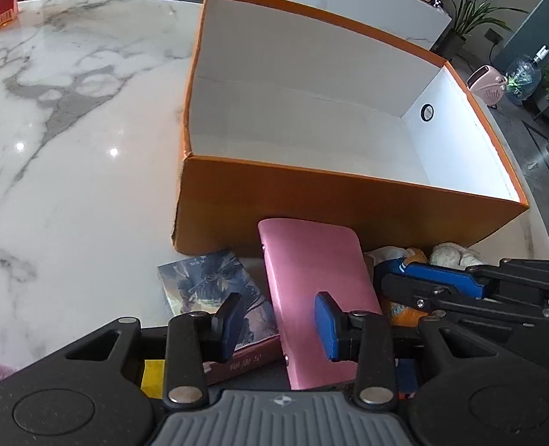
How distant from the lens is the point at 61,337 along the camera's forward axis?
0.18 m

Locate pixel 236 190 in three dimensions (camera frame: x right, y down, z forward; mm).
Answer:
(-20, -17, 171)

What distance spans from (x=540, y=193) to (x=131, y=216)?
1.98m

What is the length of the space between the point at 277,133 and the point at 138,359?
0.924 ft

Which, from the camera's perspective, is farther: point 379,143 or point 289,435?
point 379,143

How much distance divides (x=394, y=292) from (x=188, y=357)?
16.3 centimetres

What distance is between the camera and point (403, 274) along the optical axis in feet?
0.69

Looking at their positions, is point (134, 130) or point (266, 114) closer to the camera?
point (134, 130)

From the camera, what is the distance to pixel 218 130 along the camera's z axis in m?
0.31

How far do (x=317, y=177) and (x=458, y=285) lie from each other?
112mm

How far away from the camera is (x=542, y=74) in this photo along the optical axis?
5.556 ft

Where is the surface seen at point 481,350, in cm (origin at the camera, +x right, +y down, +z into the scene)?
(5.7, 3.5, 7.1)

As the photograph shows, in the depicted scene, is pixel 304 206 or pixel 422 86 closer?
pixel 304 206

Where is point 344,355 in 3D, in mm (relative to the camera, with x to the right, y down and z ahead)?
(23, 44, 100)

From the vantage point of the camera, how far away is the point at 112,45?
1.069ft

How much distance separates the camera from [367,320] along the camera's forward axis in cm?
9.7

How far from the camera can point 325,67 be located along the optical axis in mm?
337

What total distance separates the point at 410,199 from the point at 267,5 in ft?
0.73

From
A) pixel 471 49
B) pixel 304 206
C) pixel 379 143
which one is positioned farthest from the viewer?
pixel 471 49

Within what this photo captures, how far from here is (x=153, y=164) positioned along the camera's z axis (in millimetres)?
268

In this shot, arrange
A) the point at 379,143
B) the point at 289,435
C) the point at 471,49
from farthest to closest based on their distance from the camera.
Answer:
the point at 471,49, the point at 379,143, the point at 289,435

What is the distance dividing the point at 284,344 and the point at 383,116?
0.35 metres

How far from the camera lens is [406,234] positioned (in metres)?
0.25
